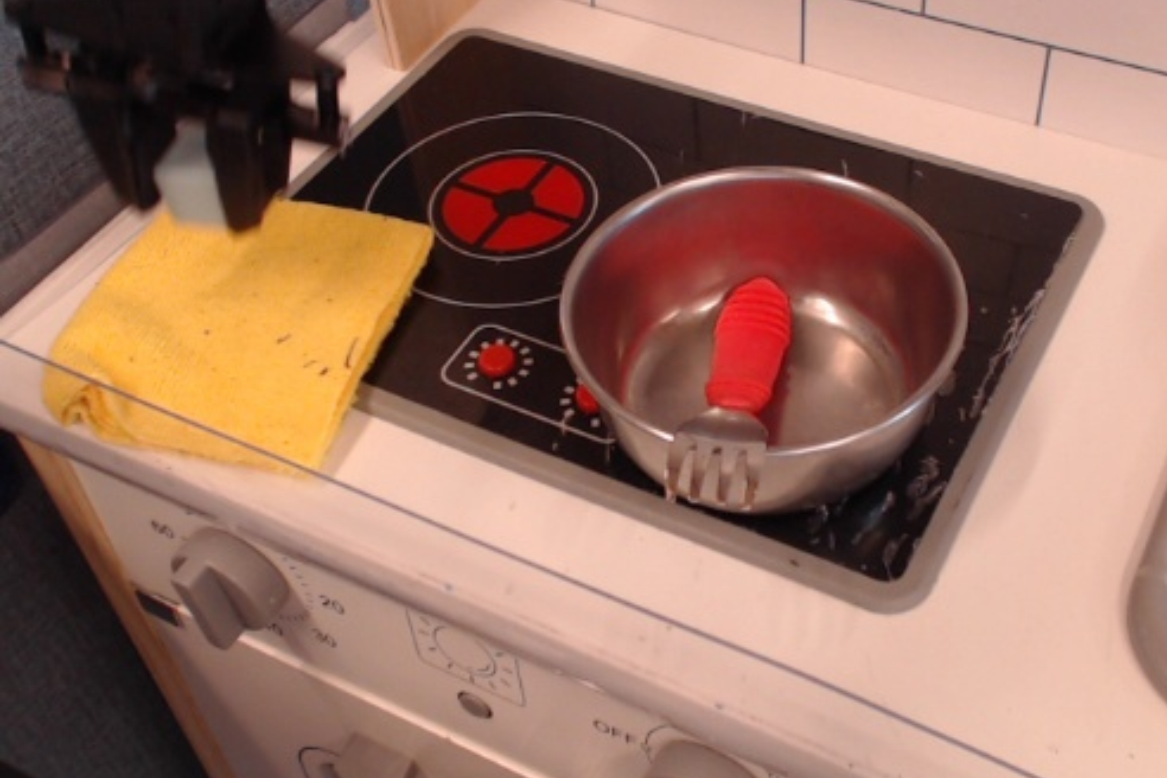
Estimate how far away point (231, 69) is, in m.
0.42
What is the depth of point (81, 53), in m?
0.43
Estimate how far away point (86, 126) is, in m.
0.44
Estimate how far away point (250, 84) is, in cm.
43.2
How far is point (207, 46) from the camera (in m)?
0.42
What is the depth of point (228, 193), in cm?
44.8
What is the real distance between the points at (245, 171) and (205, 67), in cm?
3.5
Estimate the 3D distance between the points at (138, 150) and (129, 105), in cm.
1.7
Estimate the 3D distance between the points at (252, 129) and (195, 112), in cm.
2.5
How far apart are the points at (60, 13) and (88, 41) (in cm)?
1.6
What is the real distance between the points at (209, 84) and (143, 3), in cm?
4.0
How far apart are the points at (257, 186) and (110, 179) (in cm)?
5.1
